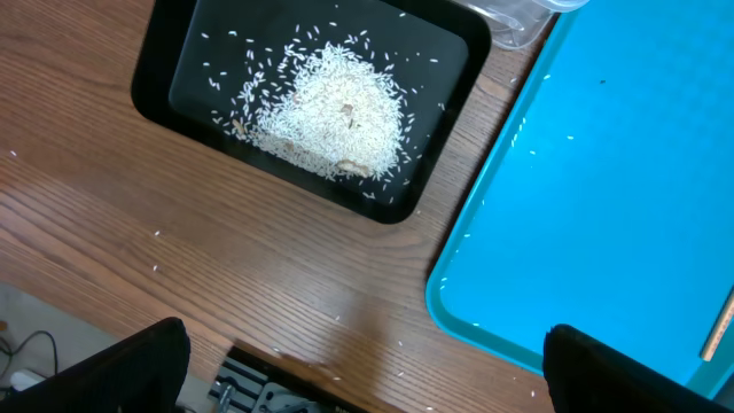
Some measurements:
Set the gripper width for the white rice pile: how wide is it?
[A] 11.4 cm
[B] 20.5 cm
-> A
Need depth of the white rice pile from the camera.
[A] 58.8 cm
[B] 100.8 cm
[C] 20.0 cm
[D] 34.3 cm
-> D
